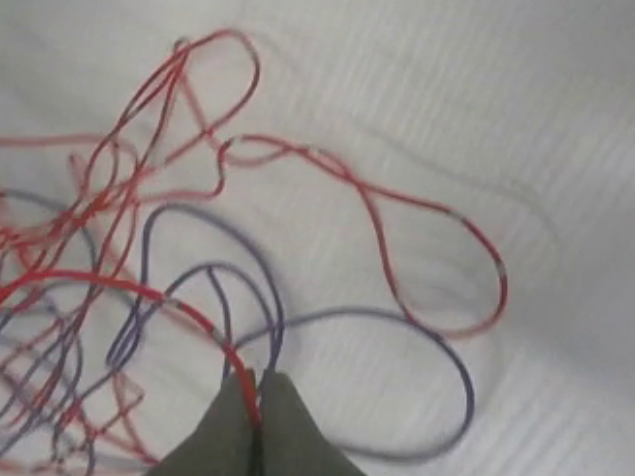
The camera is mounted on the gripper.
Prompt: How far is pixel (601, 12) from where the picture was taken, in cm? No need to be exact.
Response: 19 cm.

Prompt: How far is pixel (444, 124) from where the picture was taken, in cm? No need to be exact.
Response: 20 cm.

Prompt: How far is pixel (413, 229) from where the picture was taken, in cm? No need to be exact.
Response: 21 cm.

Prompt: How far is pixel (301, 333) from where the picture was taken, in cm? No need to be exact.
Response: 22 cm.

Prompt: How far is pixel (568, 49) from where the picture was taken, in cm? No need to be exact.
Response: 19 cm.

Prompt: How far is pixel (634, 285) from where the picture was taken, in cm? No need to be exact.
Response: 19 cm.

